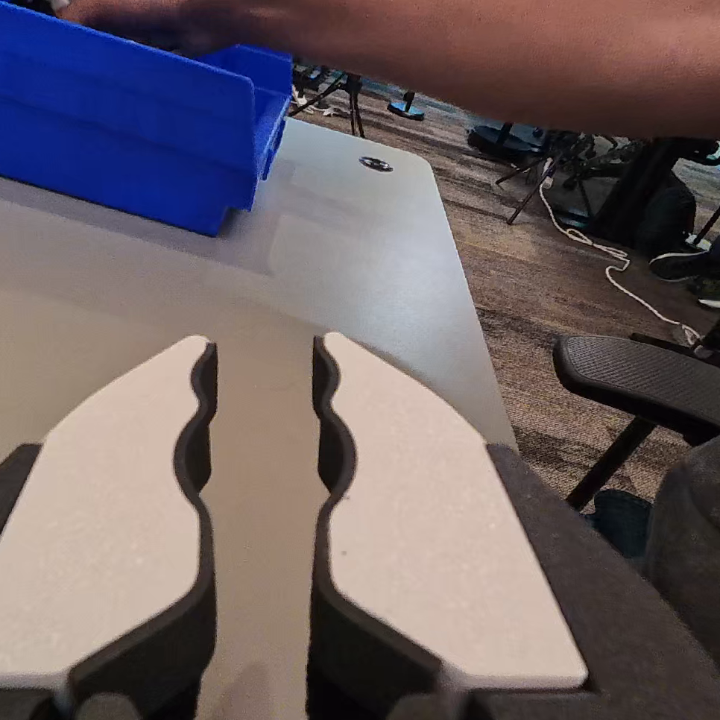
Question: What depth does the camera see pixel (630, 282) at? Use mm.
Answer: It's roughly 2765 mm from the lens.

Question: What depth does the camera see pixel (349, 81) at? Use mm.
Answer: It's roughly 2993 mm from the lens.

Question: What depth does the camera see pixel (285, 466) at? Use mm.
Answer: It's roughly 250 mm from the lens.

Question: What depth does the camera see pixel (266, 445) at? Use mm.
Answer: It's roughly 256 mm from the lens.

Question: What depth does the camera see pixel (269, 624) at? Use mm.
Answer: It's roughly 191 mm from the lens.

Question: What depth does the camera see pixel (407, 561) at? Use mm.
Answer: It's roughly 75 mm from the lens.

